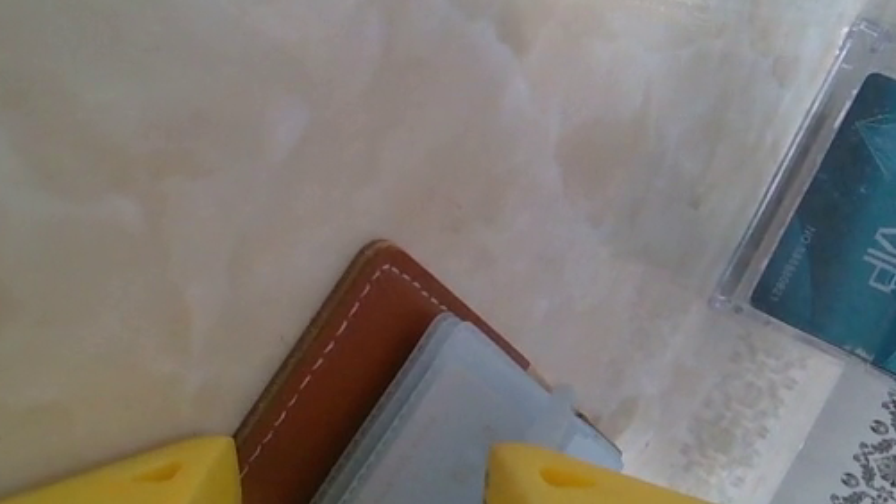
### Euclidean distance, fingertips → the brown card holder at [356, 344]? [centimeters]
about 1.7 cm

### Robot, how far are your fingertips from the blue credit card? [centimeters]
about 20.8 cm

